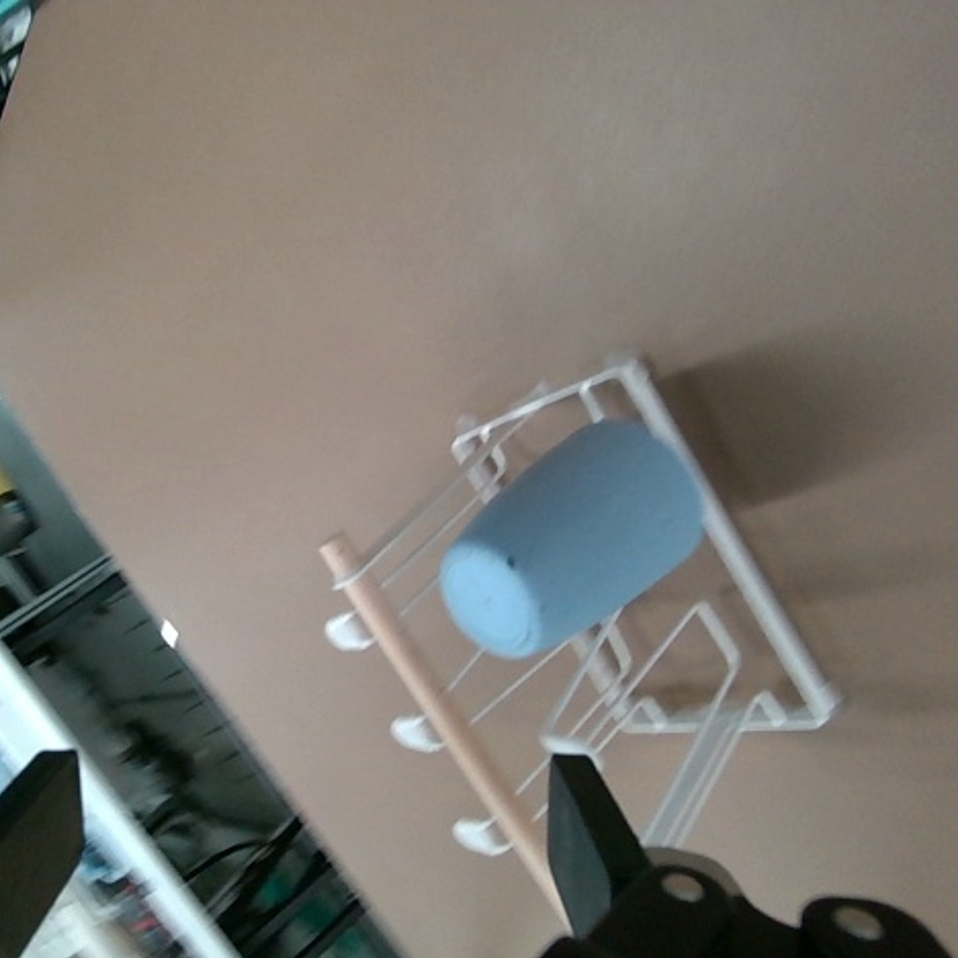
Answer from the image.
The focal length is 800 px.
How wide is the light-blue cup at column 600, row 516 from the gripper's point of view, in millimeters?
Roughly 67 mm.
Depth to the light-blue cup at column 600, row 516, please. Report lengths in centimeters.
Estimated at 32 cm.
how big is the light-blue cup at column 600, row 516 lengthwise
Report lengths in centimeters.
close to 12 cm
